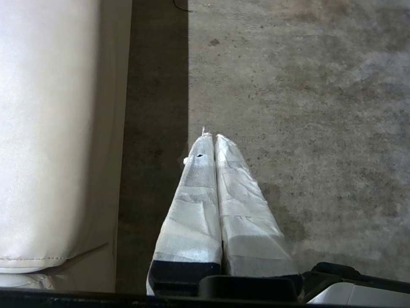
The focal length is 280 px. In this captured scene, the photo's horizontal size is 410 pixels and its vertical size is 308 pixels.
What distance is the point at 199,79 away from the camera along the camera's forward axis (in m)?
0.707

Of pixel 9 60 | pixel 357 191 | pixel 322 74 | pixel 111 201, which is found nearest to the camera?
pixel 9 60

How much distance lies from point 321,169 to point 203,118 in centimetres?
31.5

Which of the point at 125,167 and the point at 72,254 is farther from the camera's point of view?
the point at 125,167

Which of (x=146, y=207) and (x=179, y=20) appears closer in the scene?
(x=146, y=207)

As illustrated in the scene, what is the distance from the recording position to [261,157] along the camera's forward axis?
68.2cm

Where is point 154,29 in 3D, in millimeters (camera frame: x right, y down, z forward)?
(-135, -324, 722)

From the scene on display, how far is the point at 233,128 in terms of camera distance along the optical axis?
690 millimetres

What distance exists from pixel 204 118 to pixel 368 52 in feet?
1.620

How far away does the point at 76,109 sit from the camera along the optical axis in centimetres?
22.7

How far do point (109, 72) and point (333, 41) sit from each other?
27.75 inches

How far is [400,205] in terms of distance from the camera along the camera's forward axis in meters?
0.698

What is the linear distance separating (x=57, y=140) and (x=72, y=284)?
0.143 meters

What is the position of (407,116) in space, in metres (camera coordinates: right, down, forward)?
(0.525, -0.096, 0.753)

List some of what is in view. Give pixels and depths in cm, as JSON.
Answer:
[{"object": "pale sofa", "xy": [7, 128], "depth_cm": 20.6}]

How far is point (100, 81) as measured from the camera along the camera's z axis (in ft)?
0.822

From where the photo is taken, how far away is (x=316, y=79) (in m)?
0.747

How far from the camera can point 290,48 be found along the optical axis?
758 mm
